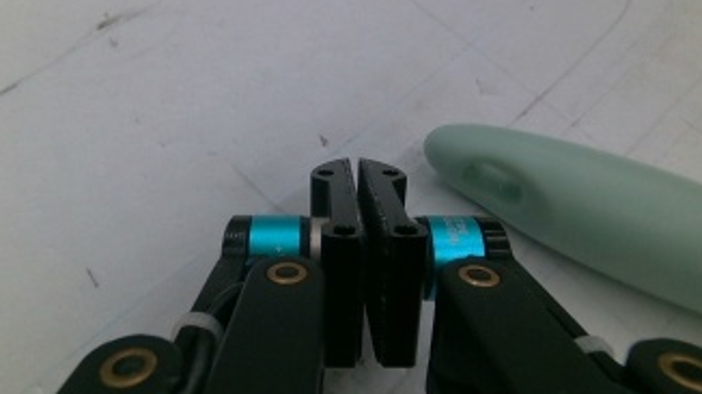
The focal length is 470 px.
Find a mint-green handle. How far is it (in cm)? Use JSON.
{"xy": [651, 227], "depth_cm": 9.5}
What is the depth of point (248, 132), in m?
0.13
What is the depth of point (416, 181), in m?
0.12
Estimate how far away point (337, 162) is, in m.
0.10
